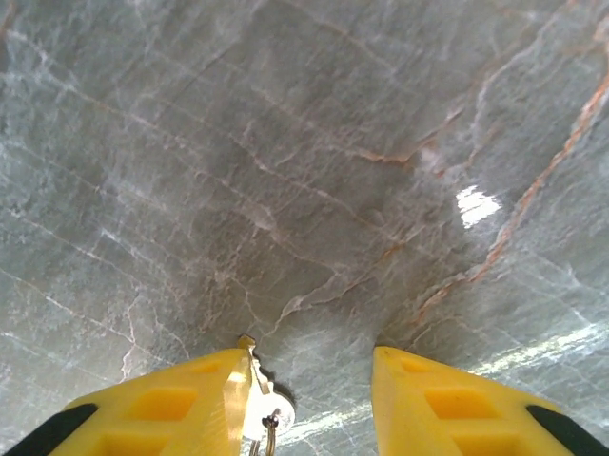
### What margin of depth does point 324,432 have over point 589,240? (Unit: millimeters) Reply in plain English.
I'd say 28 mm.

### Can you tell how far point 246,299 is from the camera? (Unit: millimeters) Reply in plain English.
Somewhere near 87 mm.

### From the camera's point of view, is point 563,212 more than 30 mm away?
Yes.

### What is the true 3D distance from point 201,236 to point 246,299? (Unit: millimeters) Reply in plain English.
That's roughly 18 mm.

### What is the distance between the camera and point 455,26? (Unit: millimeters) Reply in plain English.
Approximately 62 mm.

